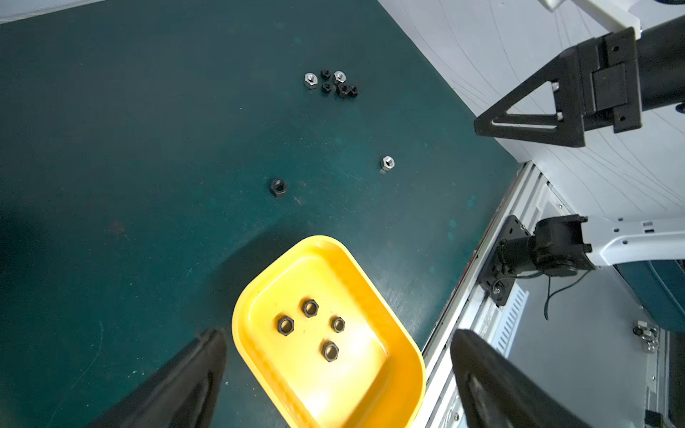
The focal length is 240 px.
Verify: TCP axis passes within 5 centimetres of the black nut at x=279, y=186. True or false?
False.
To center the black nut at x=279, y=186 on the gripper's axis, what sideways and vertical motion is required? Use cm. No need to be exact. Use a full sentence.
Move the gripper 9 centimetres to the left and 5 centimetres down.
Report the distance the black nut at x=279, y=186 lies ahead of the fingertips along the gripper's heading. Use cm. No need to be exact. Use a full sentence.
The forward distance from the fingertips along the gripper's pointing direction to the black nut at x=279, y=186 is 29 centimetres.
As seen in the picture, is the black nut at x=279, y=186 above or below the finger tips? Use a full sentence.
The black nut at x=279, y=186 appears above the finger tips in the picture.
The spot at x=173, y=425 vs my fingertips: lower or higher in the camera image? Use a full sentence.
The spot at x=173, y=425 is lower in the camera image.
